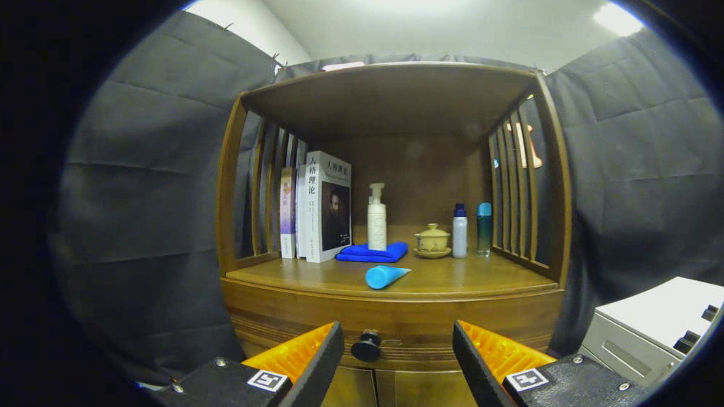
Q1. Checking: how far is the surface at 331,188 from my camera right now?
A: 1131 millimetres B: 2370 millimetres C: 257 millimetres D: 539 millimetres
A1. D

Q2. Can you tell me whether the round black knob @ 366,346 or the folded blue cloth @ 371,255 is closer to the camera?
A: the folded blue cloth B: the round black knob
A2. B

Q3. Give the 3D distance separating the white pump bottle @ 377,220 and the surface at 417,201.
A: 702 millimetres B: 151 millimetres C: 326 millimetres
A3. B

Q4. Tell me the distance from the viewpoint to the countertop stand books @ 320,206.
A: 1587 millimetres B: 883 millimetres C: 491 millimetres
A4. C

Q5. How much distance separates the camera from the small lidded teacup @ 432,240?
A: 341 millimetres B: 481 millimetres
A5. B

